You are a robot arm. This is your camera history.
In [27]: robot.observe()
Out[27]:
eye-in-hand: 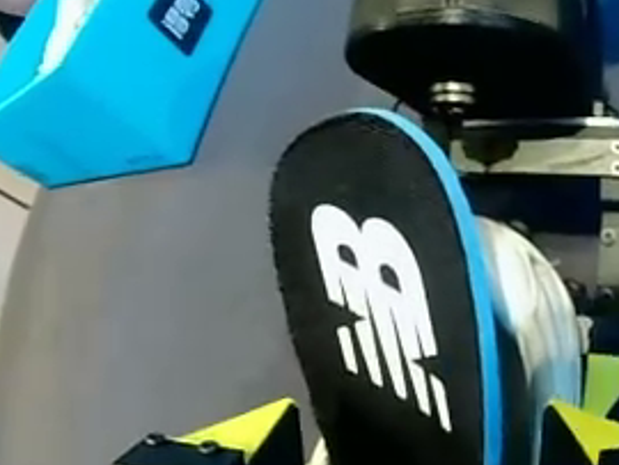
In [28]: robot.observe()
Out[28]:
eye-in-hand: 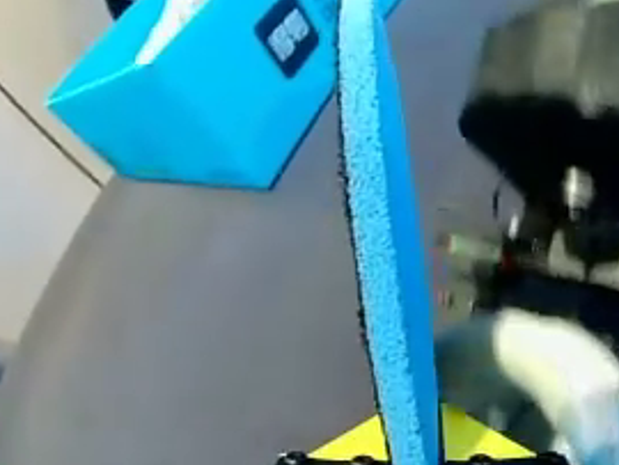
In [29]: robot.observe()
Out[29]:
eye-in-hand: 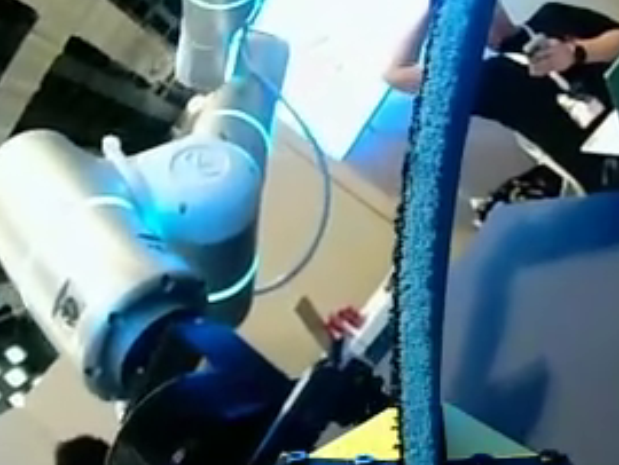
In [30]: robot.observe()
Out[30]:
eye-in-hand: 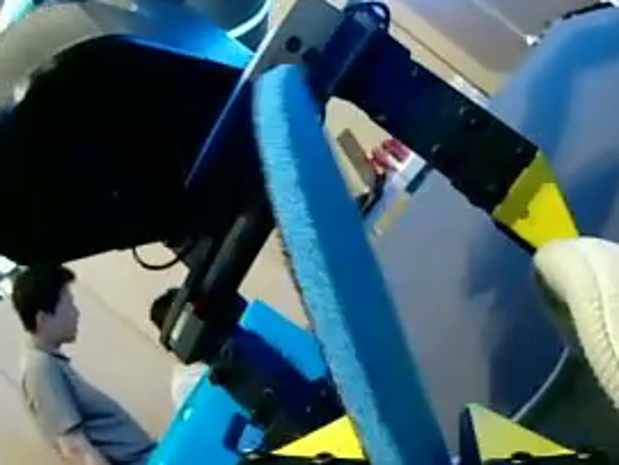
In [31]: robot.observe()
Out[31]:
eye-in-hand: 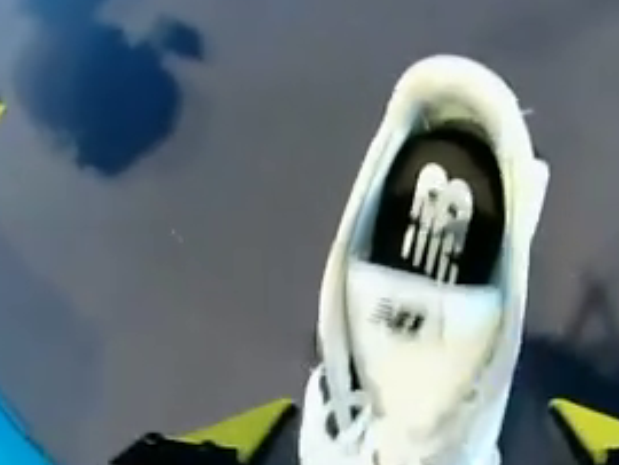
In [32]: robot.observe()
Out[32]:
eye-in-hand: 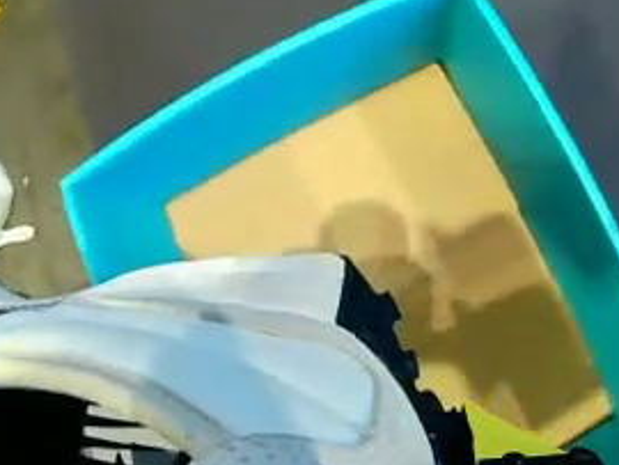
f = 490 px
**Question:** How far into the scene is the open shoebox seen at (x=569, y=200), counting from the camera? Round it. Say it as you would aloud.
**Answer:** Twenty-seven centimetres.

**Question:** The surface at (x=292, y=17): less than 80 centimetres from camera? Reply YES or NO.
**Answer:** YES.

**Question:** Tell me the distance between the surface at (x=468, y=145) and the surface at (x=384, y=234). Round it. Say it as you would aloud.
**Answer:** Ten centimetres.

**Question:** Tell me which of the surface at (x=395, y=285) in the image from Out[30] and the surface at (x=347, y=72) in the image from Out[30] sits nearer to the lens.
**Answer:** The surface at (x=347, y=72) in the image from Out[30].

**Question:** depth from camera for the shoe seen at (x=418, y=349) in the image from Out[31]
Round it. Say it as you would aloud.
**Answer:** Seventeen centimetres.

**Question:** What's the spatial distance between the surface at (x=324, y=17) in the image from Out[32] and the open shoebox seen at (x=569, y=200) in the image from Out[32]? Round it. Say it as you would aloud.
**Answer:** Twenty-eight centimetres.

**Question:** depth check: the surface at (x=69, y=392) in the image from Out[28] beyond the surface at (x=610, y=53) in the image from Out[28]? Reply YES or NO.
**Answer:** YES.

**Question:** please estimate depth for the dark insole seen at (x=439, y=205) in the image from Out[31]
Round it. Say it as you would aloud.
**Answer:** Twenty-three centimetres.

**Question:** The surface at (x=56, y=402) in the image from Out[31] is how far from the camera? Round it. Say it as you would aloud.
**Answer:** Thirty-five centimetres.

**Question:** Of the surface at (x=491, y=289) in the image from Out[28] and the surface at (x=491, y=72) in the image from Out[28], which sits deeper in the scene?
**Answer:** The surface at (x=491, y=289) in the image from Out[28].

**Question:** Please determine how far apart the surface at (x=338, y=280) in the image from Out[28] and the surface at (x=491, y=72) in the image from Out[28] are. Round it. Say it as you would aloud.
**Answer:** Twenty centimetres.

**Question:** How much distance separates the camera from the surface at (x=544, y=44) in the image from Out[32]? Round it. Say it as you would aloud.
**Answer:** Thirty-nine centimetres.

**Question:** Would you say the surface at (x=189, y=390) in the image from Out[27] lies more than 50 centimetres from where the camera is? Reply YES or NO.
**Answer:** NO.

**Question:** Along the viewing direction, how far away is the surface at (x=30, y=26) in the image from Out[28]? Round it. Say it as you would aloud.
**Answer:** One hundred twenty-nine centimetres.

